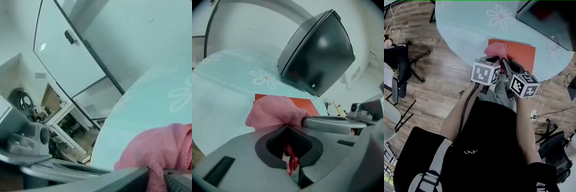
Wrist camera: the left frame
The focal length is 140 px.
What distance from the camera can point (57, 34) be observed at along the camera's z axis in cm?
124.9

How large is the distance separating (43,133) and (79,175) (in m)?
0.064

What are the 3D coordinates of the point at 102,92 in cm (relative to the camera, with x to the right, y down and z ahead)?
(8.4, -5.0, 192.2)

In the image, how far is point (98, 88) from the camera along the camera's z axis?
6.352 feet

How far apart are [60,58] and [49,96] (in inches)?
90.41

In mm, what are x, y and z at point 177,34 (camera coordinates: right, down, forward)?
(492, -417, 728)

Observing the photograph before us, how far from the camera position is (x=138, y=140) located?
134mm

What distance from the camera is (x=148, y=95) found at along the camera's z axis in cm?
42.1

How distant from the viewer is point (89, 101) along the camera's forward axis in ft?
8.007

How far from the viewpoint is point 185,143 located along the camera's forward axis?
104 millimetres

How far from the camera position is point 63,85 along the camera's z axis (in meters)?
1.993

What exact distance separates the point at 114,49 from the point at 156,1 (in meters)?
0.611

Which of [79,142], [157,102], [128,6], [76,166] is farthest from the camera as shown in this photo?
[79,142]

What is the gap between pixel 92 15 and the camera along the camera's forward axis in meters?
1.200

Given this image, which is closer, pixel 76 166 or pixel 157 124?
pixel 76 166

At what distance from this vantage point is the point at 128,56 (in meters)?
1.186

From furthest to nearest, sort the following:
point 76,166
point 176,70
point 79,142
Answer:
point 79,142 → point 176,70 → point 76,166

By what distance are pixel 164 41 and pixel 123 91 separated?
502 millimetres

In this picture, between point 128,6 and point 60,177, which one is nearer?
point 60,177

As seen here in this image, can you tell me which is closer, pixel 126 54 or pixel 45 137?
pixel 45 137

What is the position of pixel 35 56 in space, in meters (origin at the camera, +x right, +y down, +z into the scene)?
(-1.158, -0.717, 2.699)

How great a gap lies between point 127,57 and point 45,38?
3.037ft

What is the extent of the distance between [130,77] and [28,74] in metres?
2.577
